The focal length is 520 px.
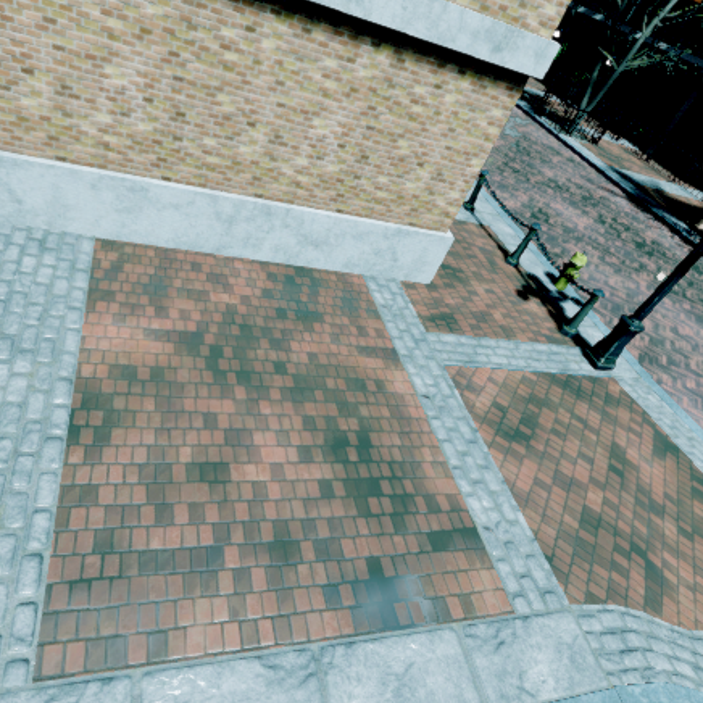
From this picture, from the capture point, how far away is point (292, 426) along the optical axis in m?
5.24

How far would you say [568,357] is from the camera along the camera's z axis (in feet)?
26.9

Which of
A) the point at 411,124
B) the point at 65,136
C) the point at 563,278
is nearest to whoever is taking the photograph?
the point at 65,136

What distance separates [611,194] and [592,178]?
3.63 feet

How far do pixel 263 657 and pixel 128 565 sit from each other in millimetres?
1189

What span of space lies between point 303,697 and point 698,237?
17.6 m

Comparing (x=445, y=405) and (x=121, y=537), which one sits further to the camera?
(x=445, y=405)

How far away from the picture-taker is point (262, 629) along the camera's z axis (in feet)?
12.2

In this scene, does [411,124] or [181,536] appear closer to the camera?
[181,536]

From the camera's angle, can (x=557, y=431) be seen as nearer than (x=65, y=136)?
No

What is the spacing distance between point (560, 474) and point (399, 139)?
4549 millimetres

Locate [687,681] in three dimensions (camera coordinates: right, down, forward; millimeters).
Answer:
(2958, 2926, 4727)

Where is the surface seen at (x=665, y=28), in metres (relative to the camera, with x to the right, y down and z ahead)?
(14.09, -14.61, 24.60)

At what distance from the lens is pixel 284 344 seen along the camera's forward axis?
20.1 feet

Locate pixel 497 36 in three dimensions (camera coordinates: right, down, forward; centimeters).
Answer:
(163, -356, 602)

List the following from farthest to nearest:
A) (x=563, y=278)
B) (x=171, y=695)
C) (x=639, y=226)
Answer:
(x=639, y=226) → (x=563, y=278) → (x=171, y=695)

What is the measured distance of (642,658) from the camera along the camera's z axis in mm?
4700

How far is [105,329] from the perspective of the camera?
5290mm

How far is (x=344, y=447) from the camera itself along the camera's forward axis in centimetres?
529

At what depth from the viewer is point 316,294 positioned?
713cm

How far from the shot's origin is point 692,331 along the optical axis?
11058 mm

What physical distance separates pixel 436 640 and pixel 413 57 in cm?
598

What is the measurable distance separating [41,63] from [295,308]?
3.74 m
